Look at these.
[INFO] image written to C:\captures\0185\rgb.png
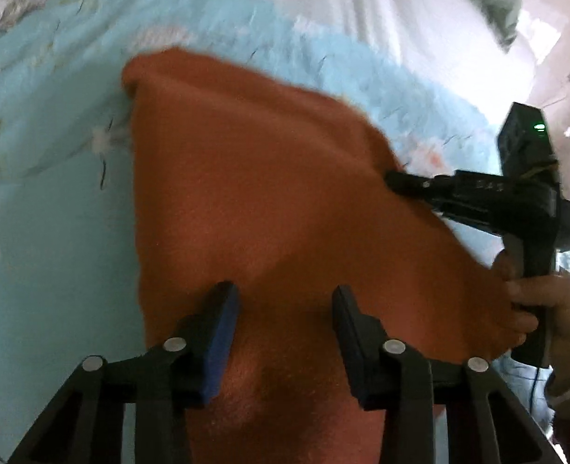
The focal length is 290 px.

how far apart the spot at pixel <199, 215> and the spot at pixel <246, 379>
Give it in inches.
Measured point to point, the spot at pixel <199, 215> and the spot at pixel <246, 379> are 3.1 inches apart.

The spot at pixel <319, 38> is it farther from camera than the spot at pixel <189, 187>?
yes

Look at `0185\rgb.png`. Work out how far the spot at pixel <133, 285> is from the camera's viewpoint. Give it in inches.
The camera sees the spot at pixel <133, 285> at a depth of 5.4 inches.

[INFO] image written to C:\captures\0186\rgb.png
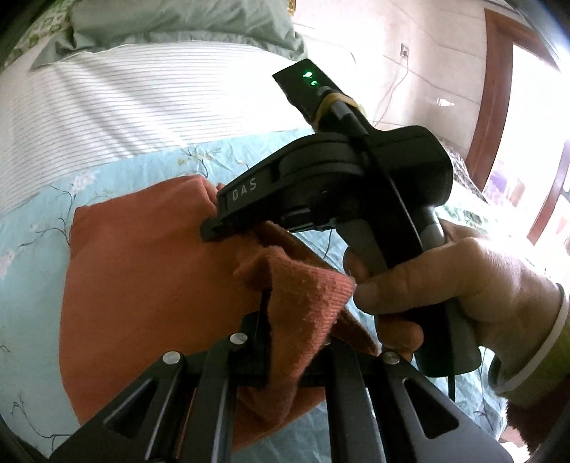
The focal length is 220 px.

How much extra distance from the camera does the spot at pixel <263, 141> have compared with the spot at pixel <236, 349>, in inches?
The difference in camera distance, the spot at pixel <263, 141> minus the spot at pixel <236, 349>, is 14.5 inches.

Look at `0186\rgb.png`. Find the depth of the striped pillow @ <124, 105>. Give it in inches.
Measured from the camera, the striped pillow @ <124, 105> is 11.3 inches away.

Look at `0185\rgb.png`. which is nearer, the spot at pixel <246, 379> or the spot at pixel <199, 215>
Looking at the spot at pixel <246, 379> and the spot at pixel <199, 215>, the camera sits closer to the spot at pixel <246, 379>.

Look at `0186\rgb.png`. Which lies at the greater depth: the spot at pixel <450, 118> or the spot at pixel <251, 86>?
Between the spot at pixel <251, 86> and the spot at pixel <450, 118>, the one that lies farther from the camera is the spot at pixel <450, 118>.

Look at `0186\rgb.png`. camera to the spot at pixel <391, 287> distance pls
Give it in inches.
The image puts the spot at pixel <391, 287> at a depth of 3.2 inches.

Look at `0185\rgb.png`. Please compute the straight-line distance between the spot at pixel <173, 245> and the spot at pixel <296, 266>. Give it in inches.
The vector from the spot at pixel <173, 245> to the spot at pixel <296, 266> has a length of 2.4 inches.

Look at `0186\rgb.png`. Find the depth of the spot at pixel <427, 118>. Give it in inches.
As far as I can tell, the spot at pixel <427, 118> is 48.7 inches from the camera.

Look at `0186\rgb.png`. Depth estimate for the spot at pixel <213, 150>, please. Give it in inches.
The spot at pixel <213, 150> is at a depth of 15.7 inches.

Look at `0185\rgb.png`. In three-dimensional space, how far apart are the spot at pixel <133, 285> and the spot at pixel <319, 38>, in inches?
The actual distance between the spot at pixel <133, 285> and the spot at pixel <319, 38> is close to 17.0 inches.

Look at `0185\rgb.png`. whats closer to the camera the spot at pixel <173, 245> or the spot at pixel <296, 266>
Comparing the spot at pixel <173, 245> and the spot at pixel <296, 266>, the smaller distance from the camera belongs to the spot at pixel <173, 245>.

